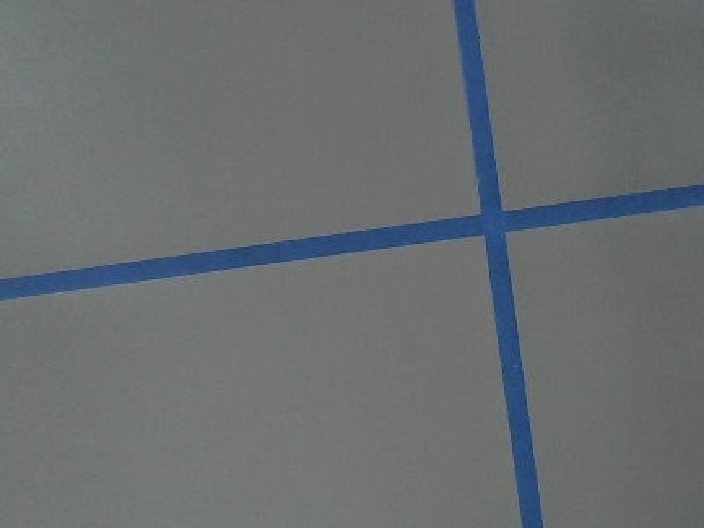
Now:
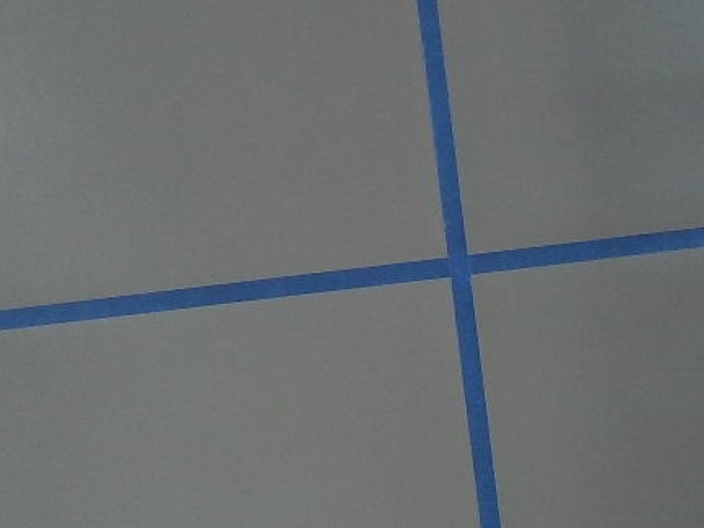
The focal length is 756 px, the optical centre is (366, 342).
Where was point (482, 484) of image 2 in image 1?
[518, 451]
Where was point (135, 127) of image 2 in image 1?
[154, 84]
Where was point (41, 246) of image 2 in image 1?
[61, 210]
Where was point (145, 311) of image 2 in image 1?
[168, 275]
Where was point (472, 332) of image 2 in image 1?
[507, 292]
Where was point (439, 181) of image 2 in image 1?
[471, 134]
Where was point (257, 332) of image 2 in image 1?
[284, 295]
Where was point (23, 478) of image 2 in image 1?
[48, 447]
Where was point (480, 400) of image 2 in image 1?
[516, 363]
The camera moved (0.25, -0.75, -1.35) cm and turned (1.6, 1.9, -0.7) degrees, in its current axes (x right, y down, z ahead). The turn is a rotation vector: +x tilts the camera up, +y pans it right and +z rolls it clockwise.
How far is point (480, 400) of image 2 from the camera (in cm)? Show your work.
In image 1: (516, 363)
Lens distortion: small
Without the rotation = (516, 363) rotated by (-1.6, -1.9, 0.7) degrees = (490, 386)
Shift in y = 386 - 400 = -14 px
Pixels from centre = 386 - 342 = 44 px
Depth = (focal length · move down - pixels from centre · move ahead) / shift = (756 · (-0.75) - 44 · (-1.35)) / (-14) = (-567 - (-59.4)) / (-14) = -507.6 / (-14) = 36.3 cm
